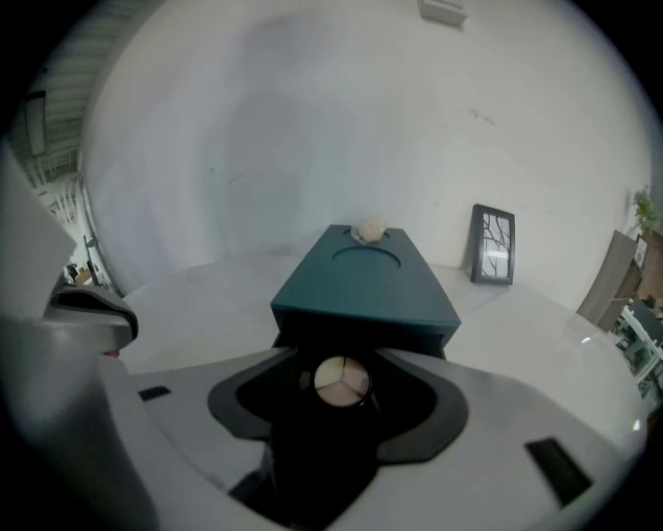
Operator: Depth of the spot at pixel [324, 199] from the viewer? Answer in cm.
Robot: 29.9 centimeters
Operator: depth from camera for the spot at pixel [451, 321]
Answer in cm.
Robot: 9.5 centimeters
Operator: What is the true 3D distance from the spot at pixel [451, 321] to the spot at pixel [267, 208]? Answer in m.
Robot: 0.370 meters
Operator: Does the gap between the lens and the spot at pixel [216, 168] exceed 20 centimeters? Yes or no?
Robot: yes
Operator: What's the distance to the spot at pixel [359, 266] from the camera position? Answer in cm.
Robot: 16.7 centimeters
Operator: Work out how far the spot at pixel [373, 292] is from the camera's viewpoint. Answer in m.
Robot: 0.129 meters
